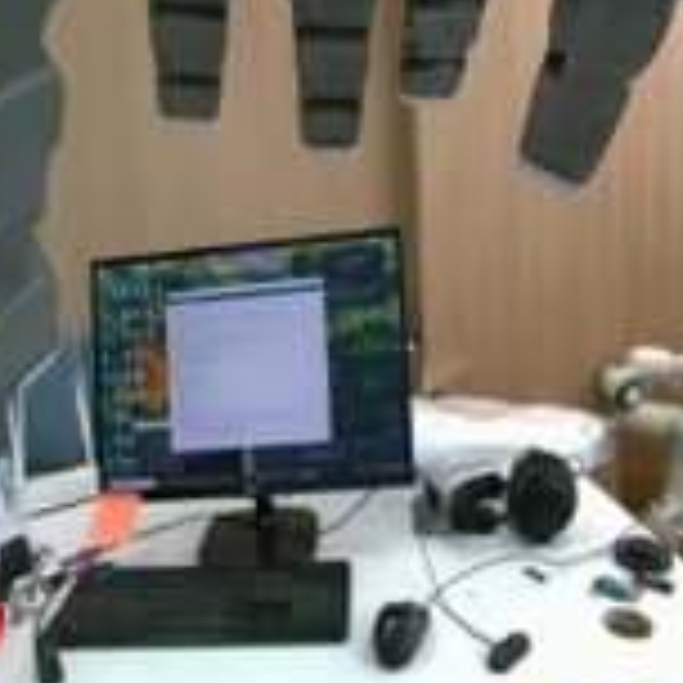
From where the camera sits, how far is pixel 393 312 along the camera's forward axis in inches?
40.83

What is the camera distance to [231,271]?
41.56 inches

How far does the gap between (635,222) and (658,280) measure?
0.765 feet

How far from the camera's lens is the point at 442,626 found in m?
0.867

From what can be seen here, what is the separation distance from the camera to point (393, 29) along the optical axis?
2.716 m

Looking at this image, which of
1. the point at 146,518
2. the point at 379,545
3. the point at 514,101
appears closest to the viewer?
the point at 379,545

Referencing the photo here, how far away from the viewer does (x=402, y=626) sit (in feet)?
2.659

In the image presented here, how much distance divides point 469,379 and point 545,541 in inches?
65.43

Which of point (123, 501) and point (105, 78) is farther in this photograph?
point (105, 78)

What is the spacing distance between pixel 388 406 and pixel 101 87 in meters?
2.144

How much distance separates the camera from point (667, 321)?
2915mm

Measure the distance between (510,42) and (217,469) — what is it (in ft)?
6.792

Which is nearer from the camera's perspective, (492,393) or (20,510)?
(20,510)

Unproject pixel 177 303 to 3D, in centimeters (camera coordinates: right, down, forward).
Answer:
(-28.8, -5.1, 106.3)

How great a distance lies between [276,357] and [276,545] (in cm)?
24.2

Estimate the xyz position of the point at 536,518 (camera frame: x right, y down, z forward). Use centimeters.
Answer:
(31.5, 21.6, 102.9)

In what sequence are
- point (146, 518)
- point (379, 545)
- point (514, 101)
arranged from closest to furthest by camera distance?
point (379, 545) < point (146, 518) < point (514, 101)

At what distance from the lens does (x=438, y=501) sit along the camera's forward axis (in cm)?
113.8

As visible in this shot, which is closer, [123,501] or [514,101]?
[123,501]

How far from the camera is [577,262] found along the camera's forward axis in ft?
8.855

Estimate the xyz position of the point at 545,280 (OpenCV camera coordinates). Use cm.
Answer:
(86.7, -19.7, 268.4)

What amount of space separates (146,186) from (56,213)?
1.348 feet

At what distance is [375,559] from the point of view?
1.030m
